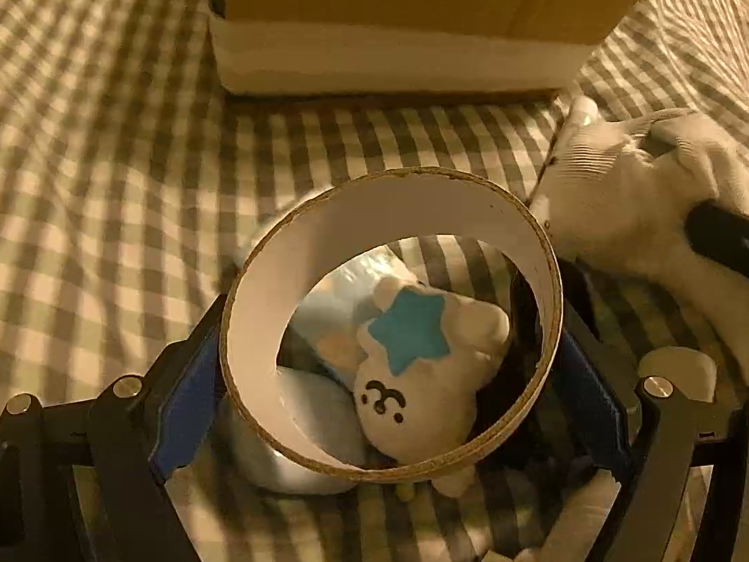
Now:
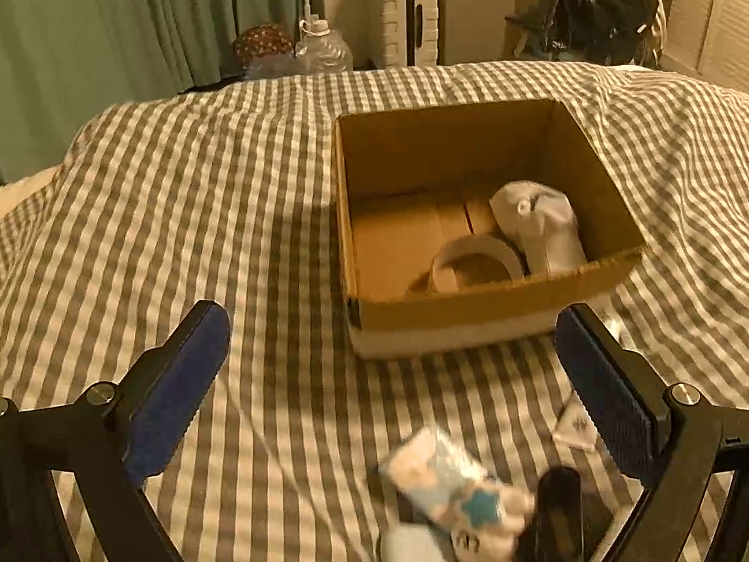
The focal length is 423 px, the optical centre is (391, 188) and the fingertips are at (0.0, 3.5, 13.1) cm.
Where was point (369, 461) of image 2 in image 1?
[225, 252]
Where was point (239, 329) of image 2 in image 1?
[78, 67]
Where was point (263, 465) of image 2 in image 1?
[44, 227]
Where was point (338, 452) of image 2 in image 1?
[178, 231]
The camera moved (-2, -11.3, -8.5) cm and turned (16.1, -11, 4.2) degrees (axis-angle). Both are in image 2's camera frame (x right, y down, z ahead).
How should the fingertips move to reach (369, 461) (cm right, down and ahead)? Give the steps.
Same point in image 1: (225, 252)
Lens distortion: too large to triangulate
Estimated depth ≈ 25.1 cm
Right of the camera ≈ -1.5 cm
Down from the camera ≈ 19.1 cm
From the fingertips = (right, down, depth) - fingertips = (-1.5, 19.1, 25.1) - (0.0, 3.5, 13.1) = (-1.5, 15.6, 12.0) cm
Between the fingers? no
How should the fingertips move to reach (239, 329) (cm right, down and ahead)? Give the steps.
Same point in image 1: (78, 67)
Lens distortion: too large to triangulate
Estimated depth ≈ 31.0 cm
Right of the camera ≈ -12.2 cm
Down from the camera ≈ 11.3 cm
From the fingertips = (right, down, depth) - fingertips = (-12.2, 11.3, 31.0) - (0.0, 3.5, 13.1) = (-12.2, 7.8, 17.9) cm
Between the fingers? no
